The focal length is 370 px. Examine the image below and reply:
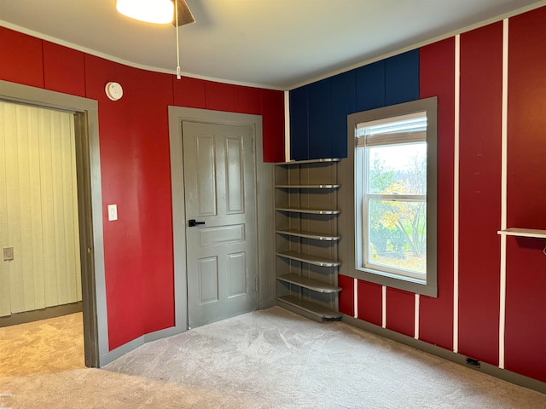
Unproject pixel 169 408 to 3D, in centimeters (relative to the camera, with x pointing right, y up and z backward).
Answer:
(-65, -128, -231)

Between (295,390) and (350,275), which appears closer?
(295,390)

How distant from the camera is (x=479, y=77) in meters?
2.60

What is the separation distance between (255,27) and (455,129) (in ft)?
5.35

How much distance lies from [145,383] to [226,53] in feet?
8.50

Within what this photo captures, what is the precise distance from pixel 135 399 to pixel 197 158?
2.12 meters

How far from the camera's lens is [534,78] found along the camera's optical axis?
2350 mm

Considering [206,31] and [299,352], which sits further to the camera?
[299,352]

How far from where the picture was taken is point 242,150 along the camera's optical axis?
12.9ft

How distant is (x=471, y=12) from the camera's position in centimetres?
236

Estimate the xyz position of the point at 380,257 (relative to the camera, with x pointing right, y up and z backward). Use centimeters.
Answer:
(99, -49, -338)

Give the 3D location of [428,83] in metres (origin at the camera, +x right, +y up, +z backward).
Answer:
(1.22, 0.95, -2.88)

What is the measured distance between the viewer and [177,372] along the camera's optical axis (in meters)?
2.75

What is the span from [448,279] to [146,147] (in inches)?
108

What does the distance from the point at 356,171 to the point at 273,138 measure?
1158mm

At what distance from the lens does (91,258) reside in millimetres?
2844

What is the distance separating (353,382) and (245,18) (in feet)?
8.39

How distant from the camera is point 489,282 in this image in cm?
261

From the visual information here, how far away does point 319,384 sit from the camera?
2551 mm

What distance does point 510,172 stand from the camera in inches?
97.3

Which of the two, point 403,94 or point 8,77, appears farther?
point 403,94

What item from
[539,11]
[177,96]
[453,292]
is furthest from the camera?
[177,96]

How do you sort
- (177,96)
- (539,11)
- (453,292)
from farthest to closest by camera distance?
(177,96), (453,292), (539,11)
